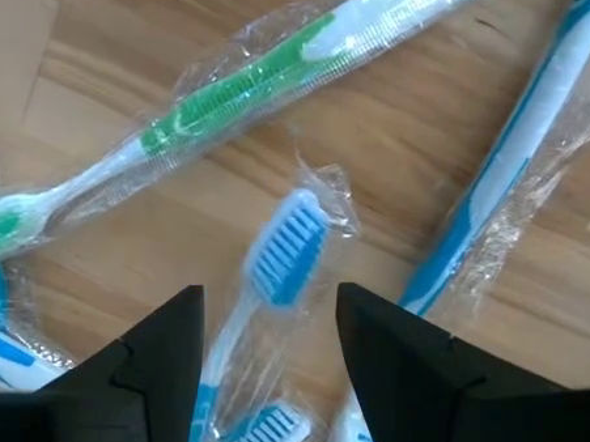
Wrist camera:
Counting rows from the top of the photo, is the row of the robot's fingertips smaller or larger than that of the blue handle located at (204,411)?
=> smaller
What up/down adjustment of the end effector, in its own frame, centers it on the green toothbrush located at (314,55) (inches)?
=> 2.3 up
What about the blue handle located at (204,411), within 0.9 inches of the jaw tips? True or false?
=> false
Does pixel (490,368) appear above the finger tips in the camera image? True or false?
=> false
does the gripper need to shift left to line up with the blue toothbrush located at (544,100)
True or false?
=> false
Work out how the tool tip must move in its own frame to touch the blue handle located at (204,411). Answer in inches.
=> 0.8 left; 1.9 down; 0.5 forward
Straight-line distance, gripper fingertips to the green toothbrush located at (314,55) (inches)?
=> 2.5
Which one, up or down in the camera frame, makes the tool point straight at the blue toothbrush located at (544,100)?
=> up
